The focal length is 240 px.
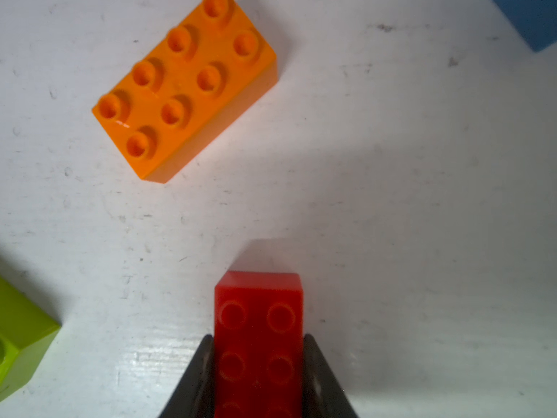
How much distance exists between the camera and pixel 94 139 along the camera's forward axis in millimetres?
103

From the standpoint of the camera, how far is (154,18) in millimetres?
102

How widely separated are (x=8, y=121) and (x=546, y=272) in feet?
0.781

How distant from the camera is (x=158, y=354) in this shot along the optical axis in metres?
0.105

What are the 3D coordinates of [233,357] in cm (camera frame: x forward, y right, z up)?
(8.2, -1.6, -4.7)

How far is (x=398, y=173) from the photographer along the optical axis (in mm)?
103

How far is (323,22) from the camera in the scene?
10.2 cm

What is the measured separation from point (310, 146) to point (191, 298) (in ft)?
0.263

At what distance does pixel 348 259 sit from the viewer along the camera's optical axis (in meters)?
0.104

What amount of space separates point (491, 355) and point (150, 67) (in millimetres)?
164

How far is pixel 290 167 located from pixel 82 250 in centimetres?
10.1

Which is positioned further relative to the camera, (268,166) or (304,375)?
(268,166)

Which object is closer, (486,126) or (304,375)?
(304,375)

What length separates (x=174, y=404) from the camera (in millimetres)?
61

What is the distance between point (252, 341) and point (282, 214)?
0.152 ft

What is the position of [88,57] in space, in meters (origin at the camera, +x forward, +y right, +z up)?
(0.102, -0.086, 0.064)

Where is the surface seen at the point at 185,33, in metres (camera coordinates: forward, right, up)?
(0.080, -0.032, 0.056)

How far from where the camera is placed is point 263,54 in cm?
8.4

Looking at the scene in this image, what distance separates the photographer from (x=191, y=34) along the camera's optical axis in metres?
0.081

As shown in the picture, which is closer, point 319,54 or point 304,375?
point 304,375

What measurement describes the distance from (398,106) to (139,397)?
0.534 feet
